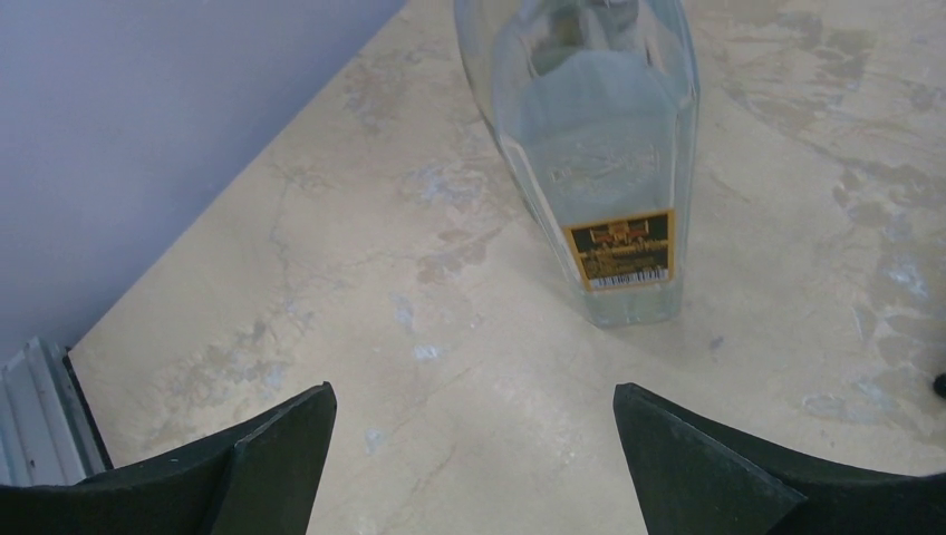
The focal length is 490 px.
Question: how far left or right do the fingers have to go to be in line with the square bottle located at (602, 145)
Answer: Best guess: 4.3 centimeters right.

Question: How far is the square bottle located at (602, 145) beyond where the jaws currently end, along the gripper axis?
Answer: About 6.2 centimeters, forward only.

